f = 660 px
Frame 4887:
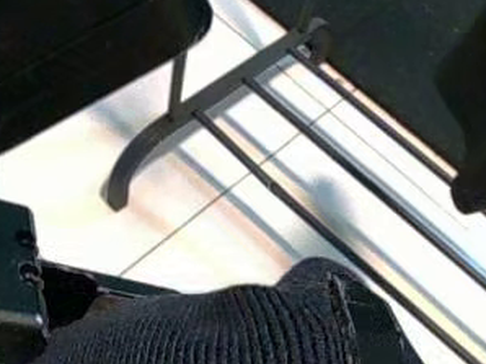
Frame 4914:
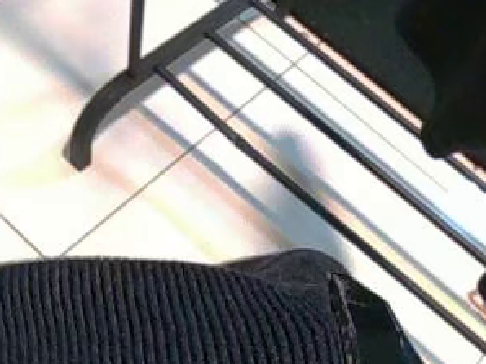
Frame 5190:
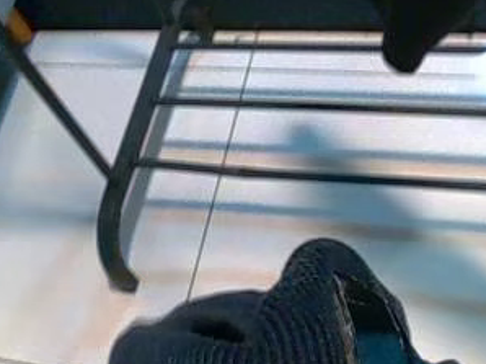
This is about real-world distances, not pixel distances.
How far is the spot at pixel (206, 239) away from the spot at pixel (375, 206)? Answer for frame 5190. 25.7 cm
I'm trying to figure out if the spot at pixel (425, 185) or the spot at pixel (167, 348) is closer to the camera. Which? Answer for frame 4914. the spot at pixel (167, 348)
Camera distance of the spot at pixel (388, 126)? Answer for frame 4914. 112.7 cm
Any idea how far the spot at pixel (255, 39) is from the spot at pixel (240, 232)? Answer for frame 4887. 35.4 cm
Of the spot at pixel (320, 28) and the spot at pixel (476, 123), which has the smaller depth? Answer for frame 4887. the spot at pixel (476, 123)
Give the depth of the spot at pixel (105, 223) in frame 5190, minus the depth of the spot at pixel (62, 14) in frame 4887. 80.4 cm
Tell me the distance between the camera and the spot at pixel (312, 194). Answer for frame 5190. 98.2 cm
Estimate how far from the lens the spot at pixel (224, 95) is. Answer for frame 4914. 109.4 cm
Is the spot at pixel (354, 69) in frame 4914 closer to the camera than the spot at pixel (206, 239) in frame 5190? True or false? false
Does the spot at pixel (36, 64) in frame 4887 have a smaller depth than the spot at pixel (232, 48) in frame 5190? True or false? true
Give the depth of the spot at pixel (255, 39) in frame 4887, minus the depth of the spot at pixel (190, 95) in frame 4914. 19.8 cm
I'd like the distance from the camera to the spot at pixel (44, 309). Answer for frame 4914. 7.8 cm
